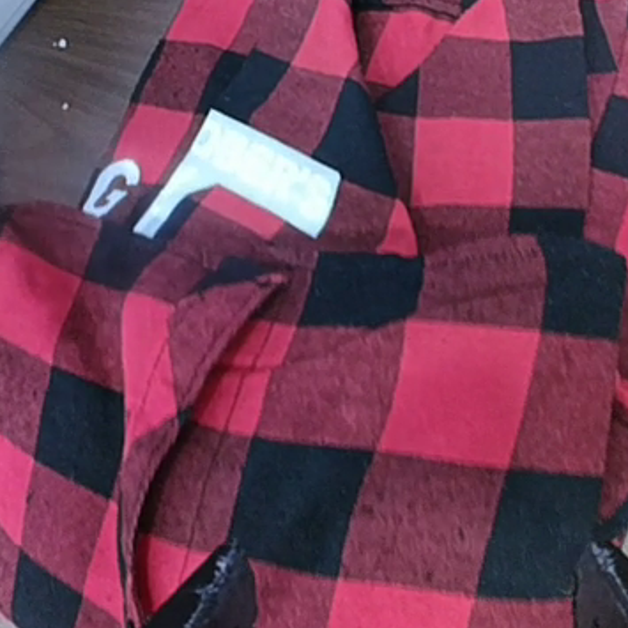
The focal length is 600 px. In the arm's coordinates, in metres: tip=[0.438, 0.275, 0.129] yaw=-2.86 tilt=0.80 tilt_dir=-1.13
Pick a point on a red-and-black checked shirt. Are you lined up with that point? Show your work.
Red-and-black checked shirt: pixel (405, 402)
Going straight down, the gripper lands at: (454, 541)
Offset right in the image ≈ -0.012 m
Offset up in the image ≈ 0.040 m
Image right, in the arm's axes = (cos(yaw), sin(yaw)) = (cos(-2.86), sin(-2.86)) = (-0.961, -0.278)
Image up, in the arm's axes = (-sin(yaw), cos(yaw)) = (0.278, -0.961)
Move = offset right × image right + offset up × image up = -0.012 × (-0.961, -0.278) + 0.040 × (0.278, -0.961) = (0.023, -0.035) m
Target = tip + move = (0.438, 0.275) + (0.023, -0.035) = (0.461, 0.240) m
Distance to move = √(0.023² + (-0.035)²) = 0.042 m
Lined up (within 0.02 m)? 0.042 ≥ 0.02, so no
